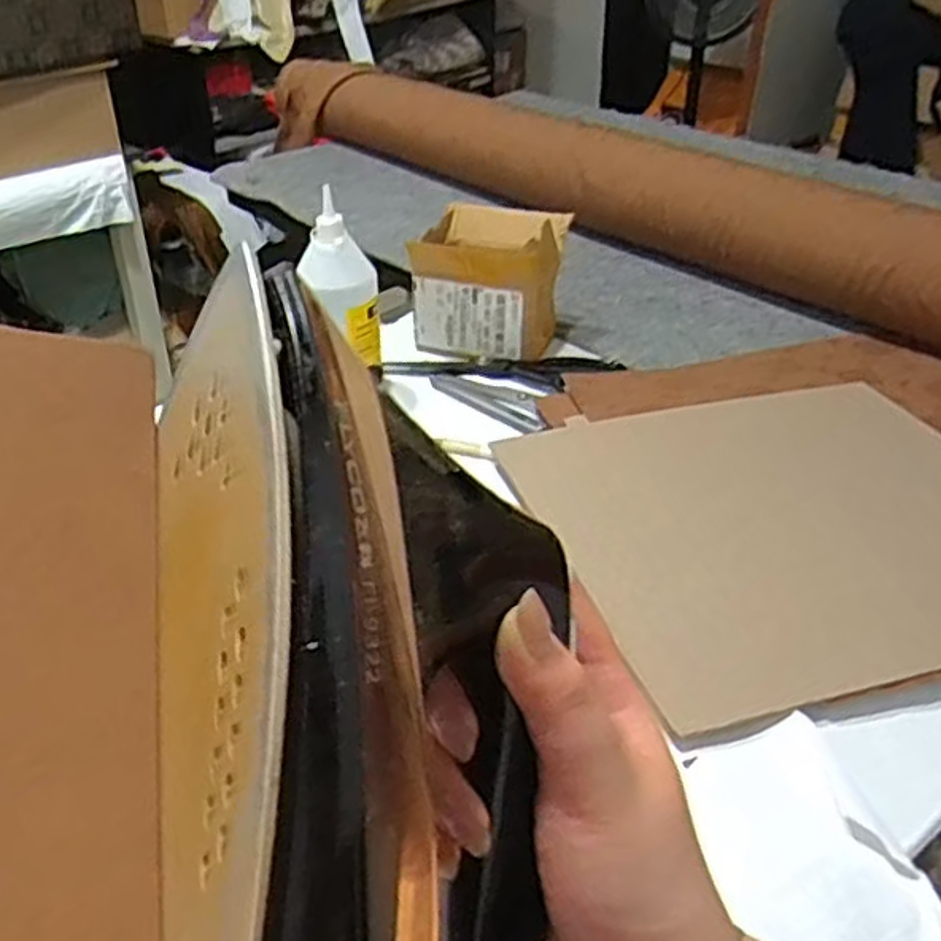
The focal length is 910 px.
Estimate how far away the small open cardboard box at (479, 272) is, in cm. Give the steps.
Edge pixels: (406, 252), (563, 252)
Physical size ≈ 16.0 cm
Size in pixels = 563 − 406 = 157 px
Depth = focal length × physical size / size in pixels = 910 × 16.0 / 157 = 92.7 cm
